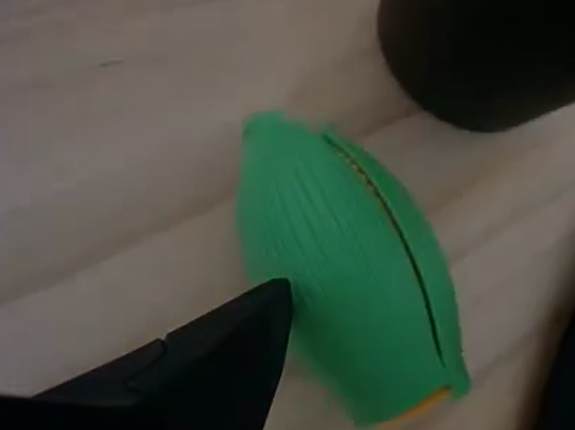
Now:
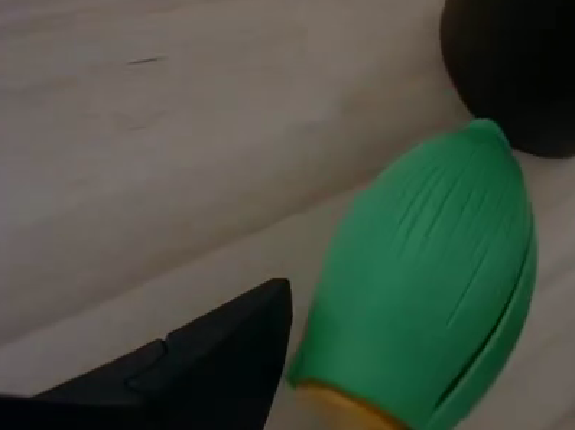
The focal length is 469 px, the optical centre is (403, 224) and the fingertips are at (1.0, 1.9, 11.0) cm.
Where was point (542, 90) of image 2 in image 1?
[459, 73]
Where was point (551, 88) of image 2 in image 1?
[465, 71]
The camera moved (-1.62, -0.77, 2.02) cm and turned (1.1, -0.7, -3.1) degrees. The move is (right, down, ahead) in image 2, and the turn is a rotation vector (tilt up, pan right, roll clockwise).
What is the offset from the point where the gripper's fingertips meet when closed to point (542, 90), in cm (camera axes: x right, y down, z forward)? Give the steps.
In image 1: (459, 73)
Lens distortion: small
With the camera's turn undone = (459, 73) rotated by (-1.1, 0.7, 3.1) degrees = (472, 86)
Parallax in x = 472 - 542 = -70 px
Pixels from centre = 472 - 403 = 69 px
Depth = (focal length × move right - pixels from centre × move ahead) / parallax = (469 × (-1.62) - 69 × 2.02) / (-70) = (-759.78 - 139.38) / (-70) = -899.16 / (-70) = 12.8 cm
Right of the camera = (x - centre x) × depth / focal length = (542 - 403) × 12.8 / 469 = 3.8 cm
Down from the camera = (y - centre y) × depth / focal length = (90 - 224) × 12.8 / 469 = -3.7 cm
From the fingertips = (right, down, depth) - fingertips = (3.8, -3.7, 12.8) - (1.0, 1.9, 11.0) = (2.8, -5.6, 1.8) cm
Between the fingers? no
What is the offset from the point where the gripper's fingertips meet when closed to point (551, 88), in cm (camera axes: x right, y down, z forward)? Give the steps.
In image 1: (465, 71)
Lens distortion: small
With the camera's turn undone = (465, 71) rotated by (-1.1, 0.7, 3.1) degrees = (478, 84)
Parallax in x = 478 - 551 = -73 px
Pixels from centre = 478 - 403 = 75 px
Depth = (focal length × move right - pixels from centre × move ahead) / parallax = (469 × (-1.62) - 75 × 2.02) / (-73) = (-759.78 - 151.5) / (-73) = -911.28 / (-73) = 12.5 cm
Right of the camera = (x - centre x) × depth / focal length = (551 - 403) × 12.5 / 469 = 3.9 cm
Down from the camera = (y - centre y) × depth / focal length = (88 - 224) × 12.5 / 469 = -3.6 cm
From the fingertips = (right, down, depth) - fingertips = (3.9, -3.6, 12.5) - (1.0, 1.9, 11.0) = (2.9, -5.5, 1.5) cm
Between the fingers? no
